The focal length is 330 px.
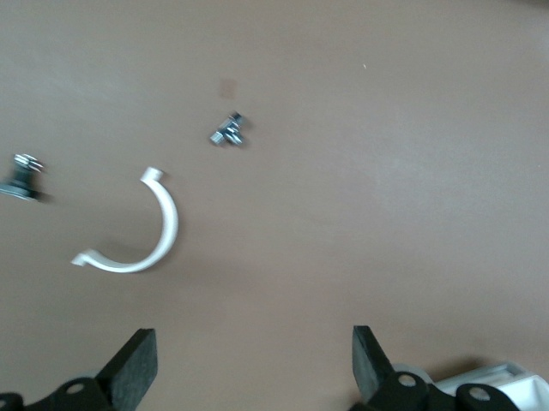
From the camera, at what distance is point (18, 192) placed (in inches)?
19.58

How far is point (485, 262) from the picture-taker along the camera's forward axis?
0.542 metres

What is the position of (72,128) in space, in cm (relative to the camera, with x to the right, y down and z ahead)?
(-31.8, -12.5, 51.3)

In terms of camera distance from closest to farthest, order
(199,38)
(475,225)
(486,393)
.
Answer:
1. (486,393)
2. (199,38)
3. (475,225)

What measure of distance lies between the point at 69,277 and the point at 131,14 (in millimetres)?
423

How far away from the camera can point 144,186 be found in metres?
0.523

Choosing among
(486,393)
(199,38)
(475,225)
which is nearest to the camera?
(486,393)

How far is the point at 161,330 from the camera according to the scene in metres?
0.543

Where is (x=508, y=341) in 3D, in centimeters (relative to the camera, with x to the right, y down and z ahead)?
(38.8, 22.2, 55.3)

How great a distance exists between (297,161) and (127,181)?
26.9 cm

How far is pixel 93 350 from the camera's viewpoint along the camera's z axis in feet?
1.784

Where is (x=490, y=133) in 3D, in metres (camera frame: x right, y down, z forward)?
(0.338, -0.121, 0.523)

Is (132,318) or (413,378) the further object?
(132,318)

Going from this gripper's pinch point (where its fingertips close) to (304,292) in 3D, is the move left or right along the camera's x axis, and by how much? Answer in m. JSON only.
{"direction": "right", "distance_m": 0.056}

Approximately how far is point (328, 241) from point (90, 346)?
427 millimetres

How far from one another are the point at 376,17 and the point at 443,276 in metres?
0.424

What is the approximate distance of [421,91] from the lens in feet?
1.692

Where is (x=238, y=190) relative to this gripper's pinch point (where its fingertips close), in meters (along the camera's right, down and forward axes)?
(-0.051, -0.092, 0.361)

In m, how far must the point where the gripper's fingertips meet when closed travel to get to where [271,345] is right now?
0.418

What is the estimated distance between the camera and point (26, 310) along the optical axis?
536 millimetres

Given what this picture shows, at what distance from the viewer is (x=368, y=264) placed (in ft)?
1.769

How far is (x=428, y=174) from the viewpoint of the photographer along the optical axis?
0.528m

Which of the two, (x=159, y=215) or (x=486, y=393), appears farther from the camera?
(x=159, y=215)

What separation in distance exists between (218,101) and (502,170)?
46.4 centimetres

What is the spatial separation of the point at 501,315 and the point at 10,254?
0.808m

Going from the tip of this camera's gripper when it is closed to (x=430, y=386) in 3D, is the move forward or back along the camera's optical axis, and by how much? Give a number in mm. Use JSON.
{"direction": "back", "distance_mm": 58}
